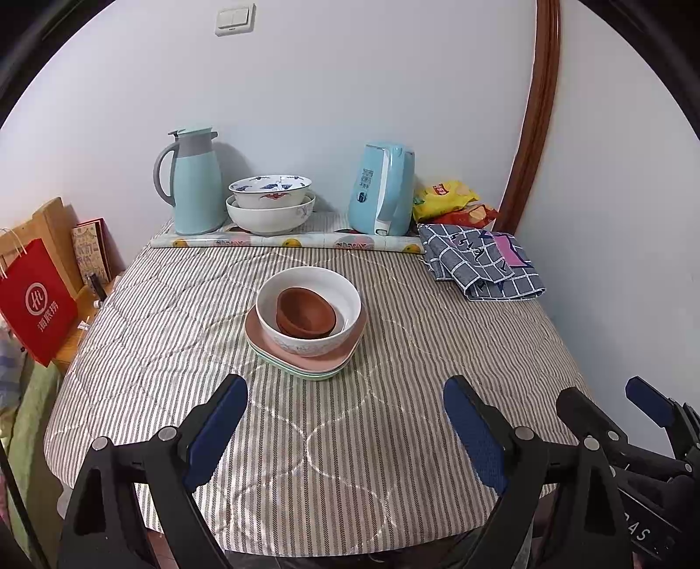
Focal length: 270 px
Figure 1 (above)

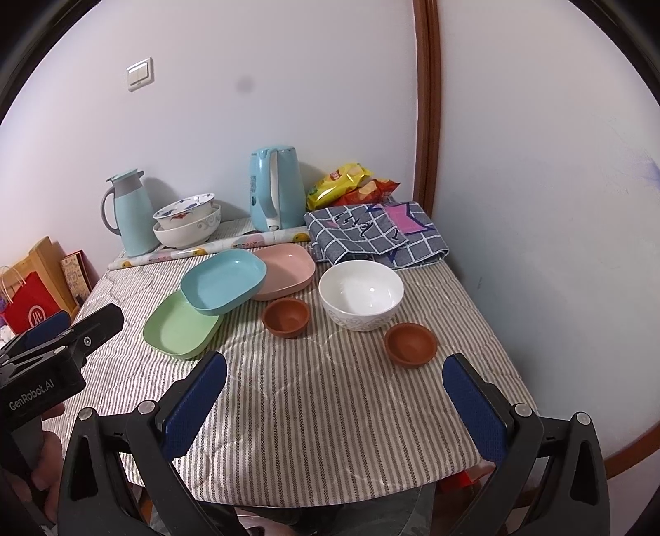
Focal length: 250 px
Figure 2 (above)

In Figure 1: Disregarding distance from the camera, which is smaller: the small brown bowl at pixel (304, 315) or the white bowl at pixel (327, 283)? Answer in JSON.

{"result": "small brown bowl"}

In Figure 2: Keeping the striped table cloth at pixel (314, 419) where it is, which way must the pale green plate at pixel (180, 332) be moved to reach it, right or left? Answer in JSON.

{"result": "right"}

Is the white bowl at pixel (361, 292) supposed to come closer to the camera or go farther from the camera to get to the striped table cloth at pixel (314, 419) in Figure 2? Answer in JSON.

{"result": "closer"}

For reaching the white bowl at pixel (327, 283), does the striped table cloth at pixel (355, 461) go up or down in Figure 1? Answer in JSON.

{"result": "up"}

